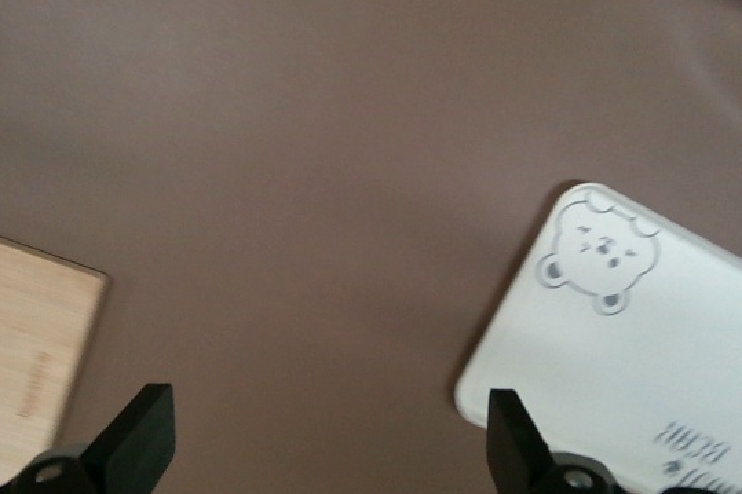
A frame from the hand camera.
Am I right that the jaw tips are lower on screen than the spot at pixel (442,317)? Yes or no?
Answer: Yes.
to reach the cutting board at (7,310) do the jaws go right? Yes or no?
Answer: No
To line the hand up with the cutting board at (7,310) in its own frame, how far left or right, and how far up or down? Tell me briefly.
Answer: You'd move 0.312 m left and 0.050 m down.
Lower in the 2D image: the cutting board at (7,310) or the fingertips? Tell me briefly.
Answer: The fingertips are lower in the 2D image.
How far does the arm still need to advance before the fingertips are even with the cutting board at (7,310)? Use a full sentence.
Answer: To be level with the cutting board at (7,310), the gripper must still advance 0.308 m.
